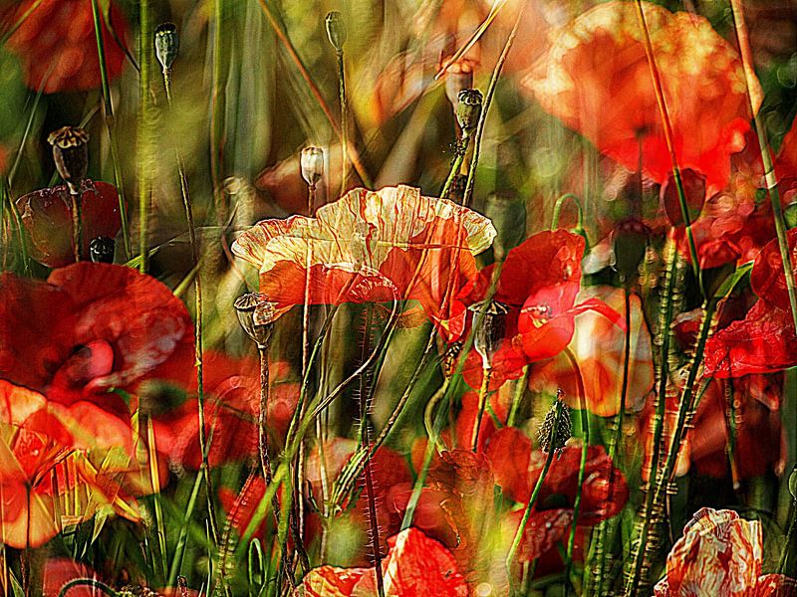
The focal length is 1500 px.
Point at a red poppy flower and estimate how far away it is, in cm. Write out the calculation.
Location: (368, 250)
Edges: (238, 256), (493, 236)
Size in pixels = √((493 − 238)² + (256 − 236)²) = 256 px
True size ≈ 6.7 cm
Distance from the camera = focal length × true size / size in pixels = 1500 × 6.7 / 256 = 39.3 cm
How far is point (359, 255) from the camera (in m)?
0.391
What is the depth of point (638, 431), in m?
0.419
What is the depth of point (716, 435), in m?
0.424
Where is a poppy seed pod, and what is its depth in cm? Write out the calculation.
Location: (488, 329)
Edges: (485, 368), (491, 300)
Size in pixels = √((491 − 485)² + (368 − 300)²) = 68 px
True size ≈ 1.8 cm
Distance from the camera = focal length × true size / size in pixels = 1500 × 1.8 / 68 = 39.7 cm
